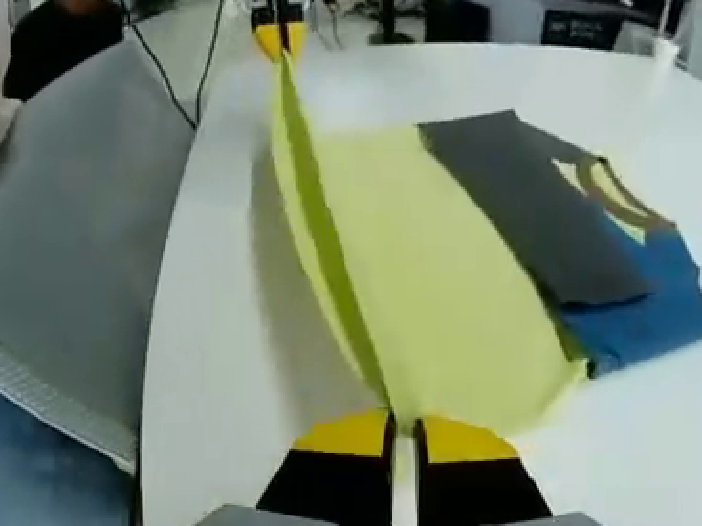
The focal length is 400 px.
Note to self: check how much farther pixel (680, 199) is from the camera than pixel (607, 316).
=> That's about 10 cm.
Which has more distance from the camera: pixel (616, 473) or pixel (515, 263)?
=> Pixel (515, 263), I'd say.
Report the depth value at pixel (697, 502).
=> 15 cm from the camera.
